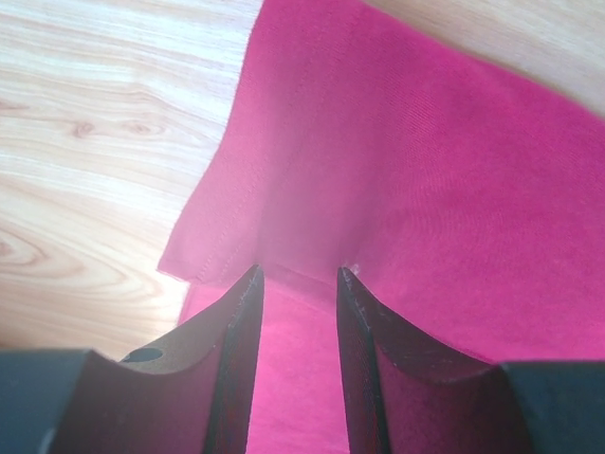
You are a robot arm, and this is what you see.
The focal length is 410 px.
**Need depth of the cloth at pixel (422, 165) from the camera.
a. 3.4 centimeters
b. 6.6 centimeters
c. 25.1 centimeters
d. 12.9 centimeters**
d

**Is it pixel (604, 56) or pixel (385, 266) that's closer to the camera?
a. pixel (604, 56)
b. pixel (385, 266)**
a

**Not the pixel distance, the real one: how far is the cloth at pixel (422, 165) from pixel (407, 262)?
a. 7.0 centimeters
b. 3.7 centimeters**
b

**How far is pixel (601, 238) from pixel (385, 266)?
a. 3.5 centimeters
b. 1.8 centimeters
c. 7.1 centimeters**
c

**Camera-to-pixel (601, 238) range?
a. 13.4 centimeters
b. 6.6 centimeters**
a

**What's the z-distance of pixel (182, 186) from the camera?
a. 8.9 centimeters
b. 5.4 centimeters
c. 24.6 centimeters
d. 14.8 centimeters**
d

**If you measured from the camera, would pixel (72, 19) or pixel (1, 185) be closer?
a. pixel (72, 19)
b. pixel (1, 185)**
a

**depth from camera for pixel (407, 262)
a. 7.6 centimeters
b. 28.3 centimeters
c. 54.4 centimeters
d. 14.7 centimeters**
d

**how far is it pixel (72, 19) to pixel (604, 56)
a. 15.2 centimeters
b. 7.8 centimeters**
a

